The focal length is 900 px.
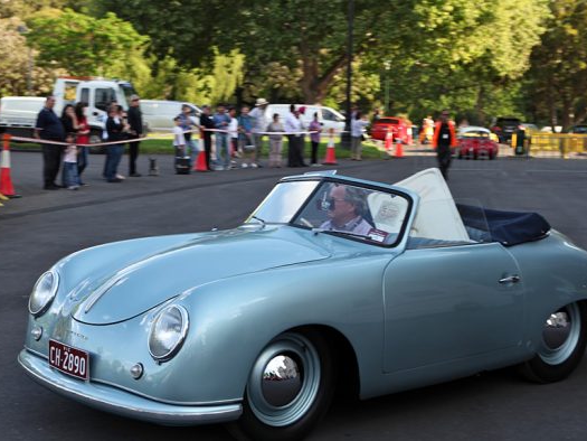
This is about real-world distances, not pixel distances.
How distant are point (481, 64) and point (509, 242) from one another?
44.4 meters

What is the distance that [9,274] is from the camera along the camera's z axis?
936 centimetres

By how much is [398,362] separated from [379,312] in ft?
1.08

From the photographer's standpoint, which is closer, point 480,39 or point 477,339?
point 477,339

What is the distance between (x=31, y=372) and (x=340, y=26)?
3454cm

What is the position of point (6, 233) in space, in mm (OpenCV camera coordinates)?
(-3955, 177, 12384)

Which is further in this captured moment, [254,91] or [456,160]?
[254,91]

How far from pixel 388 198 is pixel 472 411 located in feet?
4.47

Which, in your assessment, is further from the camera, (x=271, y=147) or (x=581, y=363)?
(x=271, y=147)

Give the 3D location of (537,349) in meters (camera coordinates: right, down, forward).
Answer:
(1.55, 0.82, 5.74)

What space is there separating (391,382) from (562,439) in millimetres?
950

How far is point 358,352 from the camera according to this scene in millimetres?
4717

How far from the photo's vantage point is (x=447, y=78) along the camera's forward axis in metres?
60.8

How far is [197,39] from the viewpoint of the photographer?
41.8m

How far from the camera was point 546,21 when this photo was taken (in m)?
64.0

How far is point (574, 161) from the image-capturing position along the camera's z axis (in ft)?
125

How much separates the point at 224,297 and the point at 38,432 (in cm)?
126

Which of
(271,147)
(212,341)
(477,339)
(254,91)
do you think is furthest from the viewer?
(254,91)

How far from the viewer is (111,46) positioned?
37.2 meters

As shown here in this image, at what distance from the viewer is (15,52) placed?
200 feet

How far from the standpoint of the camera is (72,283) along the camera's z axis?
5.06 metres

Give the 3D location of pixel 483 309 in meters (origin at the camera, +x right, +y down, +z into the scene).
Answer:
(1.12, 0.52, 5.31)

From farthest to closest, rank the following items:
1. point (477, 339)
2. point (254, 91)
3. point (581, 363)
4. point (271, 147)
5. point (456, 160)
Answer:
point (254, 91)
point (456, 160)
point (271, 147)
point (581, 363)
point (477, 339)
